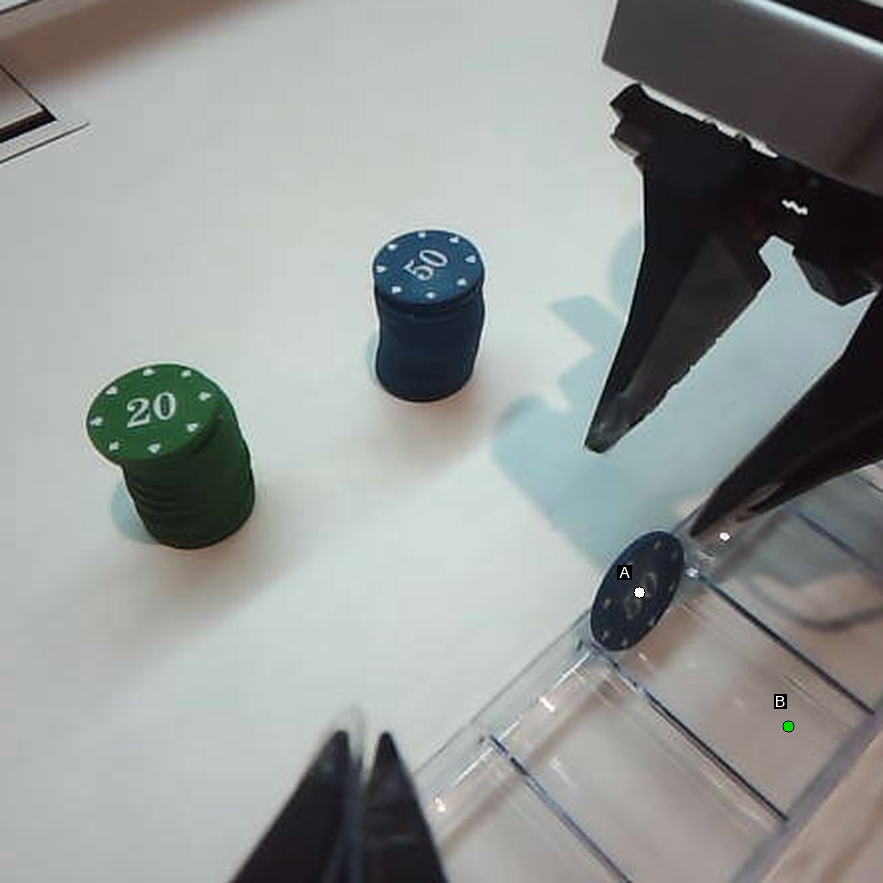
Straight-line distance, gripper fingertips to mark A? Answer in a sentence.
Mark A is located 0.174 m from the end effector's fingertips.
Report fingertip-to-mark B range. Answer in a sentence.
The separation between the fingertips and mark B measures 0.196 m.
